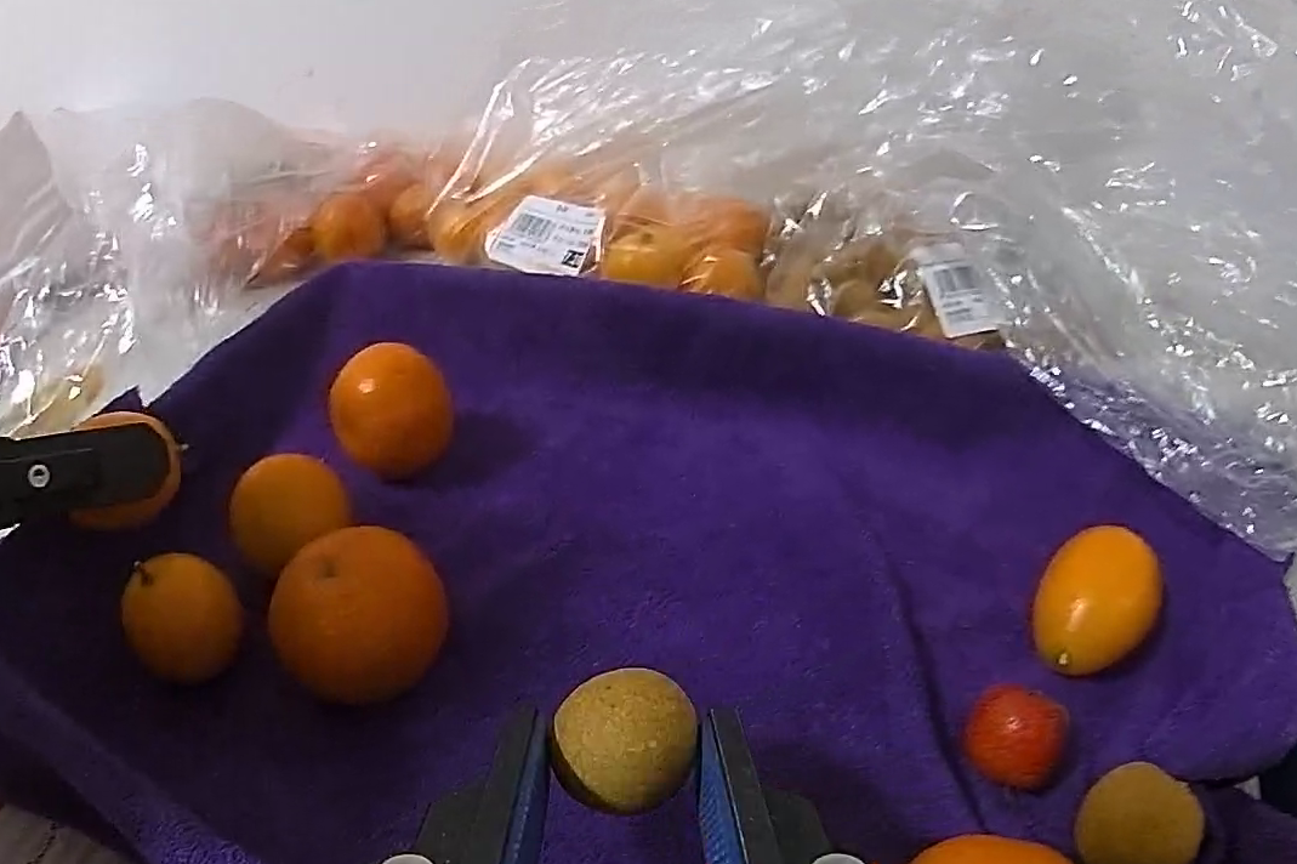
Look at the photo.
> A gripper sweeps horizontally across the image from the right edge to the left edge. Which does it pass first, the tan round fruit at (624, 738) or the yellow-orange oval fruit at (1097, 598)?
The yellow-orange oval fruit.
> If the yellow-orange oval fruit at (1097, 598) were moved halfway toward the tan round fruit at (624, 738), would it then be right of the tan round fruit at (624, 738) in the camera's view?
Yes.
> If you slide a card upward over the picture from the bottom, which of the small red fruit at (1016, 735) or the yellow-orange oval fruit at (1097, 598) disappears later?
The yellow-orange oval fruit.
